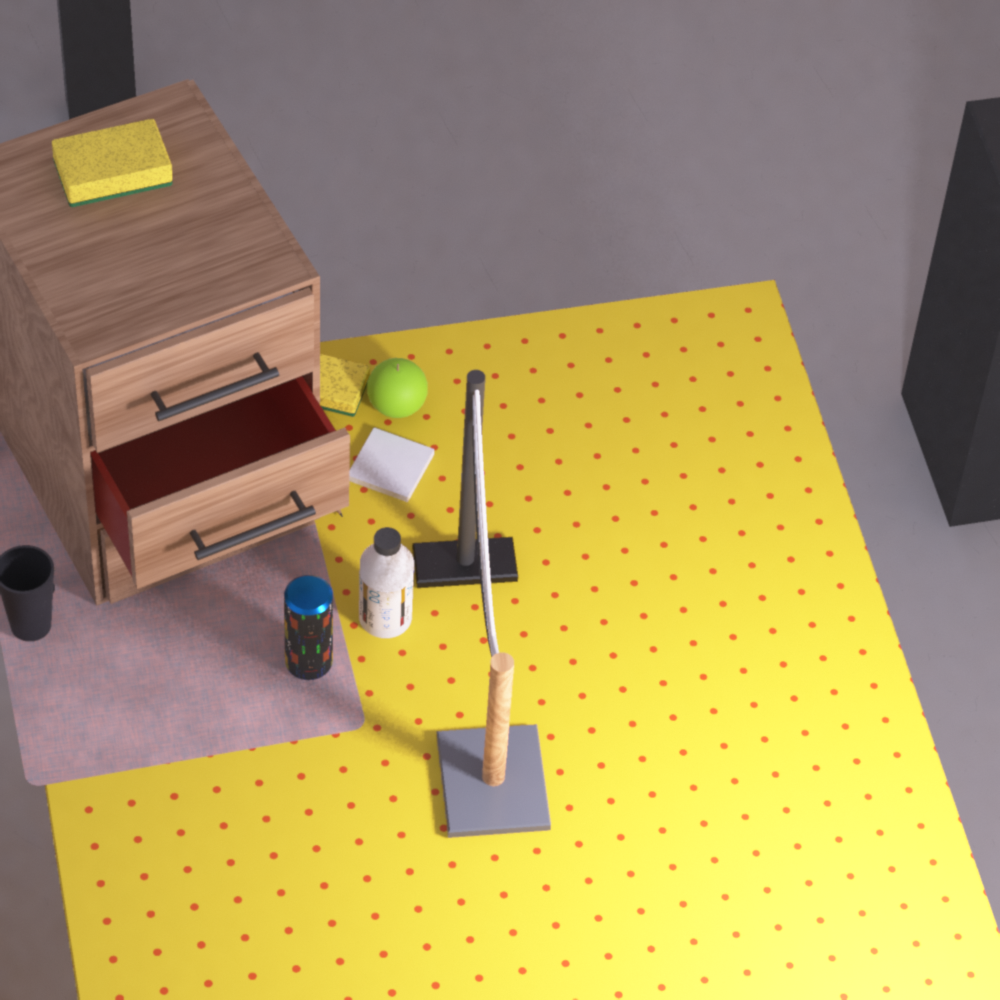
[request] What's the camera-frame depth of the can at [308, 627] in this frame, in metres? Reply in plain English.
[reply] 3.58 m.
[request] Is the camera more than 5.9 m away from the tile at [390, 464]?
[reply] No
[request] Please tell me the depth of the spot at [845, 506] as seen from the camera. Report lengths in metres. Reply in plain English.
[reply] Estimated at 3.84 m.
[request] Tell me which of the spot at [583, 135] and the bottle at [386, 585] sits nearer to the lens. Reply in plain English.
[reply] The bottle at [386, 585] is the nearer one.
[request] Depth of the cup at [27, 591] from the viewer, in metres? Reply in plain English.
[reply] I'd estimate 3.59 m.
